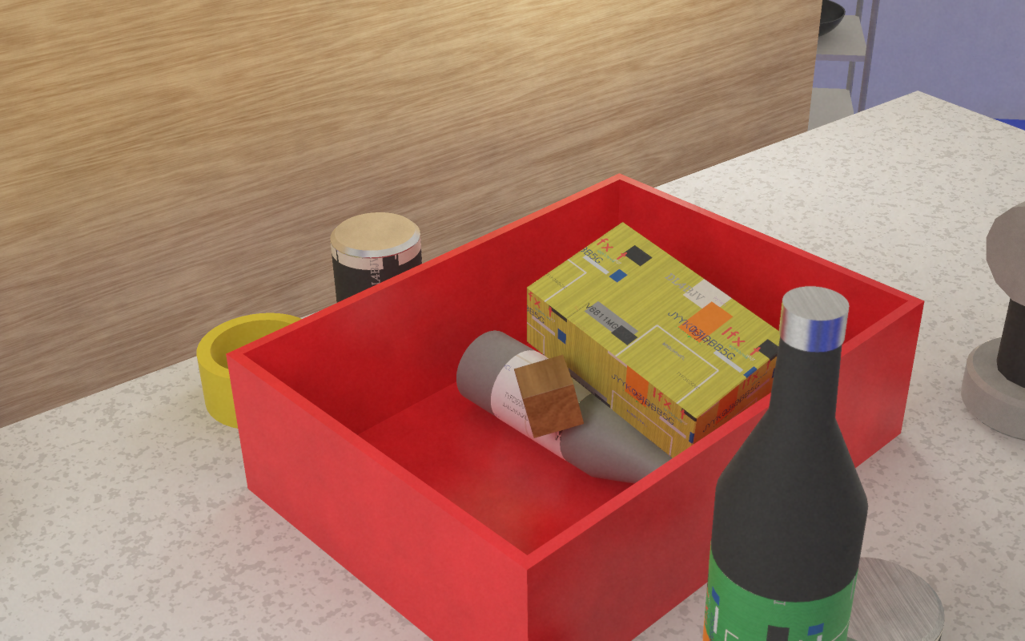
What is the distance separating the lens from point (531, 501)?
0.938m

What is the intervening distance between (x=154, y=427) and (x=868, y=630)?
22.21 inches

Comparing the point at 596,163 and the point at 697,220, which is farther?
the point at 596,163

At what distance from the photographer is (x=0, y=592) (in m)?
0.873

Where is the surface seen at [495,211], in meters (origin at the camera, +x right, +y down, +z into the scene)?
(-0.020, -0.125, 1.486)

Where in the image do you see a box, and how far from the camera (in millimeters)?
(652, 339), 898 millimeters

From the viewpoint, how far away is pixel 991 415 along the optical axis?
0.997 m

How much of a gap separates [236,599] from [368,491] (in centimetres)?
13.1

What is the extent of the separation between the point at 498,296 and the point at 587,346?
17.0 cm

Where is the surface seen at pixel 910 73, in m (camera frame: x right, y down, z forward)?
(1.158, -0.718, 3.771)

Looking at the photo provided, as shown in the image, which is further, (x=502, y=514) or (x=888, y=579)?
(x=502, y=514)

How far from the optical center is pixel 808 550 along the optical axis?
24.65 inches

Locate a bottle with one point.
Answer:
(790,497)

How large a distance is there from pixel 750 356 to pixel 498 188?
63.8cm

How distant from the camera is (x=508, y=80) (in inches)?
55.73

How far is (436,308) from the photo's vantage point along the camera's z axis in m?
1.017

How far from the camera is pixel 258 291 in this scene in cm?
133.6

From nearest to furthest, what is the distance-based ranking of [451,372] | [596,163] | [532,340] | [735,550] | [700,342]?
[735,550]
[700,342]
[532,340]
[451,372]
[596,163]

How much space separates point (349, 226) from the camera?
3.520ft
